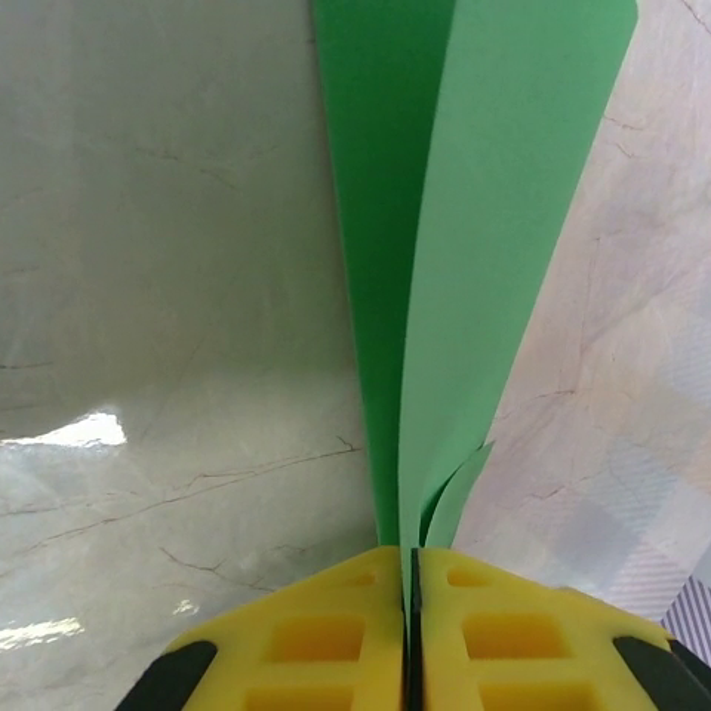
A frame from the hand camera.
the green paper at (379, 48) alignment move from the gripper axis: 0.2 in to the left, 3.0 in up
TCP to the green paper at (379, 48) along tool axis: 1.4 in
